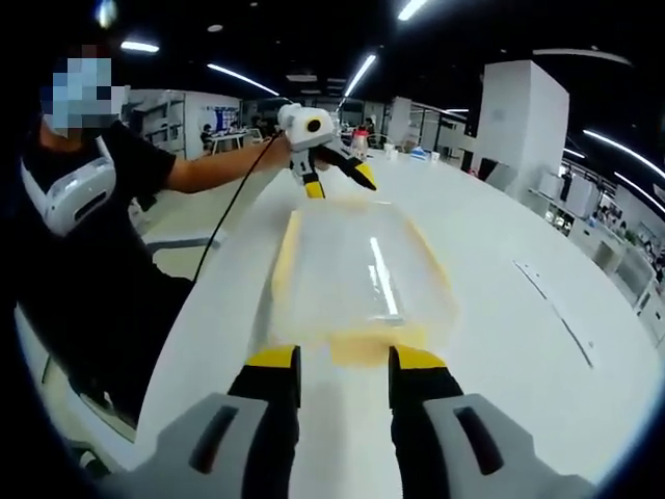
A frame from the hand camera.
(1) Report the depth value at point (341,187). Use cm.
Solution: 64.7 centimeters
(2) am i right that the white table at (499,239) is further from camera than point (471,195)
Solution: No
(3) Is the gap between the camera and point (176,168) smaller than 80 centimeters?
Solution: Yes
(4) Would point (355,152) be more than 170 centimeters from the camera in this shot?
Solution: No
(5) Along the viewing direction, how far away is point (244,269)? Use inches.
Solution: 11.1 inches
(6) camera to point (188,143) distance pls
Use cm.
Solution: 367.4 centimeters
